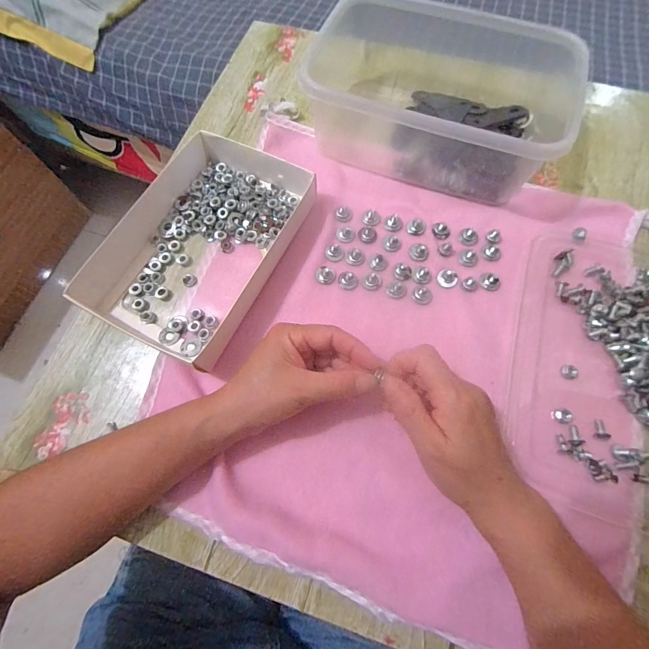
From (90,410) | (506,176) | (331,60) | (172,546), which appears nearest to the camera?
(172,546)

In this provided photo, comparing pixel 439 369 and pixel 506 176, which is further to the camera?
pixel 506 176

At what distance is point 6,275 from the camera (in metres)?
0.71

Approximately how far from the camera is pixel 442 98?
1.271 ft

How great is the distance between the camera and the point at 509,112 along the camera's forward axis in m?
0.37

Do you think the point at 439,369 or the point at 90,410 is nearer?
the point at 439,369

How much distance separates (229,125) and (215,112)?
3.0cm

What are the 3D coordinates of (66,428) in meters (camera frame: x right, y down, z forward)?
(-0.217, 0.085, 0.298)

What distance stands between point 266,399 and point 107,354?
0.17 meters

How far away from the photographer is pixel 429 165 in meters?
0.36

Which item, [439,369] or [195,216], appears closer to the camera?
[439,369]

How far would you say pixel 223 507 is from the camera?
0.27 metres

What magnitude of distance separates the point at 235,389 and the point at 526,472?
0.23 meters

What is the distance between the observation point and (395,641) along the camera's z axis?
9.95 inches

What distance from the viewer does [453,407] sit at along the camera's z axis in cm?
22.4

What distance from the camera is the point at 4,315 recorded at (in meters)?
0.74

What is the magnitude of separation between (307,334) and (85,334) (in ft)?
0.72

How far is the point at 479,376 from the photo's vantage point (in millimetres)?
296

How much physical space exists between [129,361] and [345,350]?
0.654ft

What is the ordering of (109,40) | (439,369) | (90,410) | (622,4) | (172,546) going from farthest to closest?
(622,4) > (109,40) > (90,410) > (172,546) > (439,369)

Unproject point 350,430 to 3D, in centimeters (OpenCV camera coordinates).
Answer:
(2.1, 8.5, 28.8)

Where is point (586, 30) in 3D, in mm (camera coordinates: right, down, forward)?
(483, -542, 597)

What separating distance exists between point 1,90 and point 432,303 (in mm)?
884
